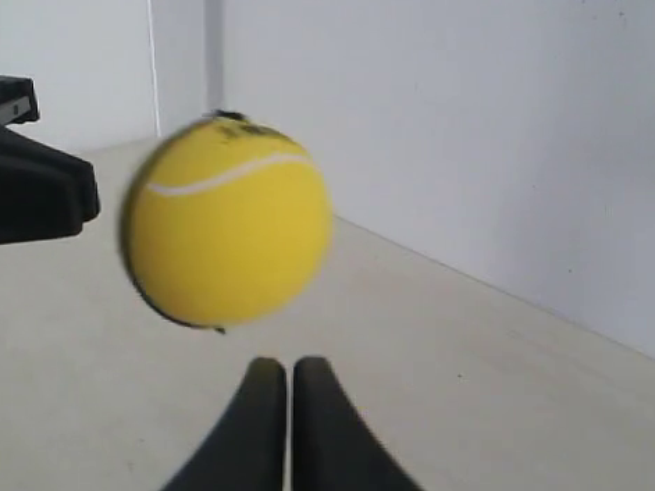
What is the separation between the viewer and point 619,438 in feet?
1.60

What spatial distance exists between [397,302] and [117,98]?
0.55m

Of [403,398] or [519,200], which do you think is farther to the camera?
[519,200]

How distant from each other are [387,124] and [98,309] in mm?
332

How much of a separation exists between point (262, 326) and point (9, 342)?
0.21 m

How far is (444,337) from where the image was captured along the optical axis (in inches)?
23.12

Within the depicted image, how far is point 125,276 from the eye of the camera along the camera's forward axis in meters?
0.66

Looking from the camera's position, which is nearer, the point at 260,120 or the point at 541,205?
the point at 541,205

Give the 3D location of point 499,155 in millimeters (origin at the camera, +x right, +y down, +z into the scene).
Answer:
(153, -80, 613)

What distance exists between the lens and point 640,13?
1.625 ft

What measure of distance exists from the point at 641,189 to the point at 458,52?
0.19 meters

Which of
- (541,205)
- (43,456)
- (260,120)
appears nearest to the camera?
(43,456)

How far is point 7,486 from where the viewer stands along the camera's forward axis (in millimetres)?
420

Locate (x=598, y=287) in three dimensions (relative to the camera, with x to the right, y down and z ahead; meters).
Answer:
(0.226, 0.035, 0.589)

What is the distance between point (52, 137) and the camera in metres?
0.91

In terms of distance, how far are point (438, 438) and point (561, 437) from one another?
0.09 m

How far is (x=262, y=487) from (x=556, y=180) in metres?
0.55

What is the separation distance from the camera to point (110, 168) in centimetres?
90.5

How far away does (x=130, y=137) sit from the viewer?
99.3cm

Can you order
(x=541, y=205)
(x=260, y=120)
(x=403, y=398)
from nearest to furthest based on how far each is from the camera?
(x=403, y=398), (x=541, y=205), (x=260, y=120)

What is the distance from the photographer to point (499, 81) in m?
0.59

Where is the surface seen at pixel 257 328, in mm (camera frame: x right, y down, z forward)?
(-59, 71, 585)
